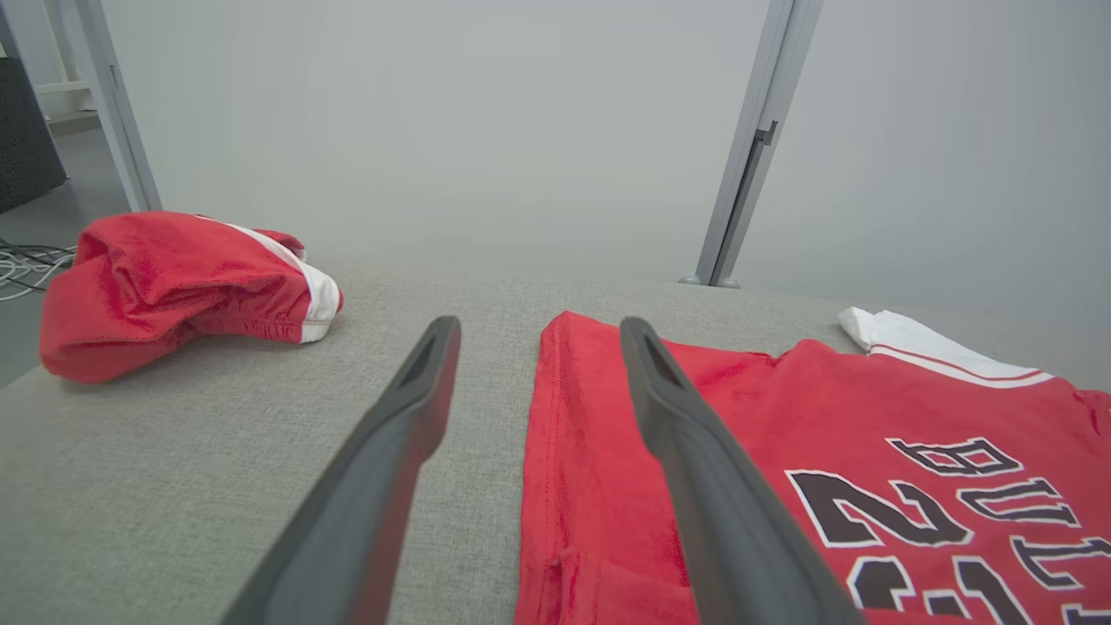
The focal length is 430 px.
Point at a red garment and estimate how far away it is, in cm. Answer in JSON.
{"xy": [179, 276], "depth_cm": 23.8}
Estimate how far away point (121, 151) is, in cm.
69.4
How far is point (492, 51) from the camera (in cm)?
58.7
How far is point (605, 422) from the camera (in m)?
0.24
